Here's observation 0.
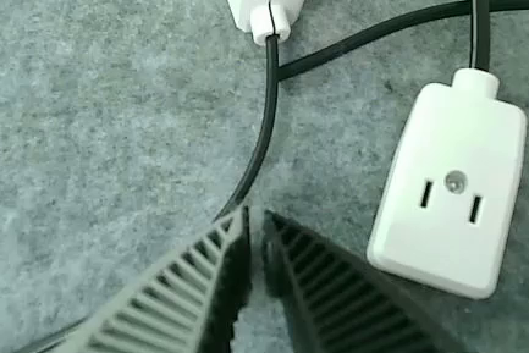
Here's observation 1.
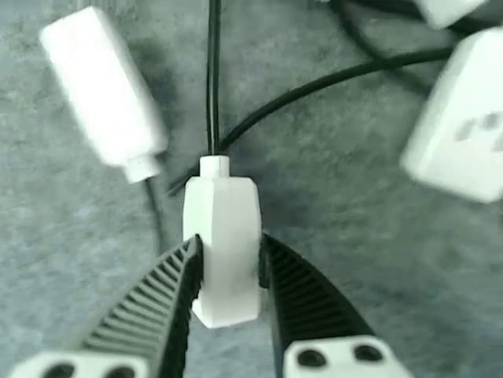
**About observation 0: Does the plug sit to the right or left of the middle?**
right

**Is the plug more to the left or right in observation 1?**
left

